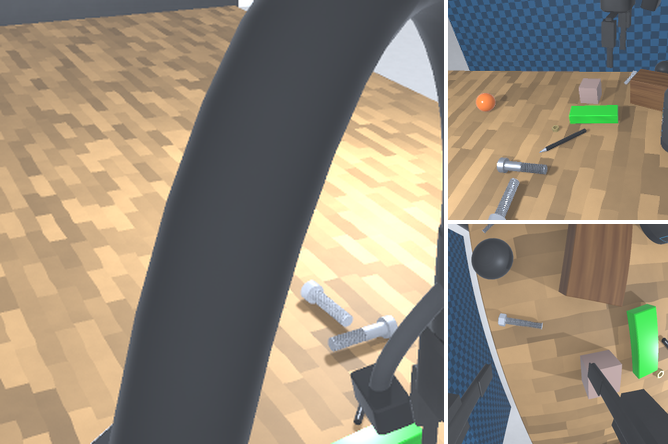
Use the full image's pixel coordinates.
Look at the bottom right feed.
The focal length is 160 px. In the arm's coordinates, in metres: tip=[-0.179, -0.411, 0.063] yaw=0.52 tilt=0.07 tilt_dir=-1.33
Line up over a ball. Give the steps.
Ball: pixel (492, 258)
Going straight down, the gripper lands at: (540, 341)
Gap right in the image ~ -0.040 m
Gap up in the image ~ 0.089 m
Image right, in the arm's axes = (cos(yaw), sin(yaw)) = (cos(0.52), sin(0.52)) = (0.868, 0.497)
Image up, in the arm's axes = (-sin(yaw), cos(yaw)) = (-0.497, 0.868)
Move = gap right * image right + gap up * image up = -0.040 * (0.868, 0.497) + 0.089 * (-0.497, 0.868) = (-0.079, 0.057) m
Target = tip + move = (-0.179, -0.411) + (-0.079, 0.057) = (-0.258, -0.354) m
Length of the move = sqrt((-0.079)**2 + 0.057**2) = 0.097 m
Lined up to begin with (within 0.02 m)? 0.097 >= 0.02, so no
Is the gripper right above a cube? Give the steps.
Cube: pixel (606, 366)
Going straight down, the gripper lands at: (540, 341)
Gap right in the image ~ 0.068 m
Gap up in the image ~ -0.017 m
Image right, in the arm's axes = (cos(yaw), sin(yaw)) = (cos(0.52), sin(0.52)) = (0.868, 0.497)
Image up, in the arm's axes = (-sin(yaw), cos(yaw)) = (-0.497, 0.868)
Move = gap right * image right + gap up * image up = 0.068 * (0.868, 0.497) + (-0.017) * (-0.497, 0.868) = (0.067, 0.019) m
Target = tip + move = (-0.179, -0.411) + (0.067, 0.019) = (-0.112, -0.392) m
Length of the move = sqrt(0.067**2 + 0.019**2) = 0.070 m
Lined up (within 0.02 m)? 0.070 >= 0.02, so no
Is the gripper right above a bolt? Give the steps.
Bolt: pixel (516, 321)
Going straight down, the gripper lands at: (540, 341)
Gap right in the image ~ -0.026 m
Gap up in the image ~ 0.025 m
Image right, in the arm's axes = (cos(yaw), sin(yaw)) = (cos(0.52), sin(0.52)) = (0.868, 0.497)
Image up, in the arm's axes = (-sin(yaw), cos(yaw)) = (-0.497, 0.868)
Move = gap right * image right + gap up * image up = -0.026 * (0.868, 0.497) + 0.025 * (-0.497, 0.868) = (-0.035, 0.009) m
Target = tip + move = (-0.179, -0.411) + (-0.035, 0.009) = (-0.214, -0.402) m
Length of the move = sqrt((-0.035)**2 + 0.009**2) = 0.036 m
Lined up (within 0.02 m)? 0.036 >= 0.02, so no
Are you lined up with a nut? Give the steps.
Nut: pixel (659, 373)
Going straight down, the gripper lands at: (540, 341)
Gap right in the image ~ 0.192 m
Gap up in the image ~ -0.064 m
Image right, in the arm's axes = (cos(yaw), sin(yaw)) = (cos(0.52), sin(0.52)) = (0.868, 0.497)
Image up, in the arm's axes = (-sin(yaw), cos(yaw)) = (-0.497, 0.868)
Move = gap right * image right + gap up * image up = 0.192 * (0.868, 0.497) + (-0.064) * (-0.497, 0.868) = (0.198, 0.040) m
Target = tip + move = (-0.179, -0.411) + (0.198, 0.040) = (0.019, -0.371) m
Length of the move = sqrt(0.198**2 + 0.040**2) = 0.202 m
Lined up (within 0.02 m)? 0.202 >= 0.02, so no
